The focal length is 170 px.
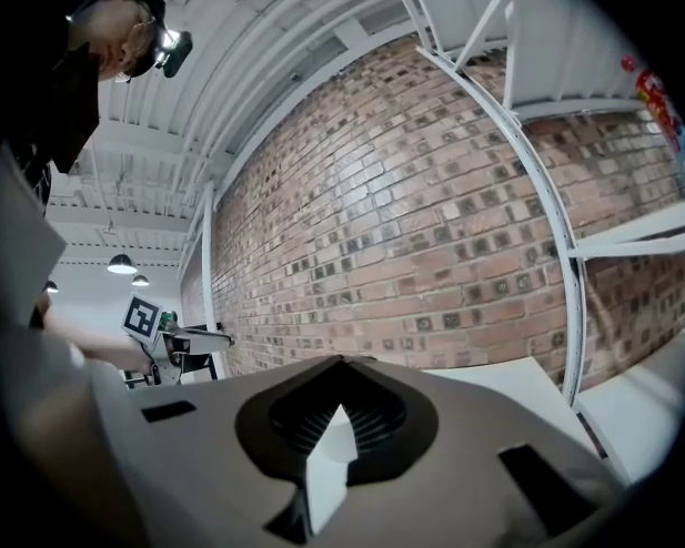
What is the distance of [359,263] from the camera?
594 millimetres

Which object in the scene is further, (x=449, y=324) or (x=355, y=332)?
(x=355, y=332)

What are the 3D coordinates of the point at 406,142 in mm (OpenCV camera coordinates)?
(227, -464, 481)

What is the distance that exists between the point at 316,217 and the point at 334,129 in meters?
0.465

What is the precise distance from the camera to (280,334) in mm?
869

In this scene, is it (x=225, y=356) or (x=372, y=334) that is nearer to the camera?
(x=372, y=334)

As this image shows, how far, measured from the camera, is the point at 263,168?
1.039 m

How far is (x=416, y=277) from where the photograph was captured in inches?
18.89

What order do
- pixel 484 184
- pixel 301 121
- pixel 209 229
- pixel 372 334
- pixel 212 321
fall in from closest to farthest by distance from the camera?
pixel 484 184 < pixel 372 334 < pixel 301 121 < pixel 212 321 < pixel 209 229

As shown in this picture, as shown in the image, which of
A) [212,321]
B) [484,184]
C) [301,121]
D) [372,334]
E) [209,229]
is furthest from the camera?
[209,229]

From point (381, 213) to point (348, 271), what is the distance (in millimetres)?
238

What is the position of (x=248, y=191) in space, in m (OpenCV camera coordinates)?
(-0.761, -0.669, 1.169)

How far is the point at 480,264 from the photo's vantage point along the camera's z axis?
1.242ft

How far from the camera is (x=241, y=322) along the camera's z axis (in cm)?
118.9

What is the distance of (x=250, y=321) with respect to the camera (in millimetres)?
1089

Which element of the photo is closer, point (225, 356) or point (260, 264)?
point (260, 264)

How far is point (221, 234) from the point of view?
5.062 ft

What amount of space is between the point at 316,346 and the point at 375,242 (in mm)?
512

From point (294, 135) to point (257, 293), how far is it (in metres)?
1.033

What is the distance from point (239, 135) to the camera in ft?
4.801

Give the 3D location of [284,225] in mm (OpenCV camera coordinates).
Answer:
(-308, -258, 850)

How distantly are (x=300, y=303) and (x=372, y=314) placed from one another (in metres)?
0.368

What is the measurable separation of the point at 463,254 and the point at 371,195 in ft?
1.187
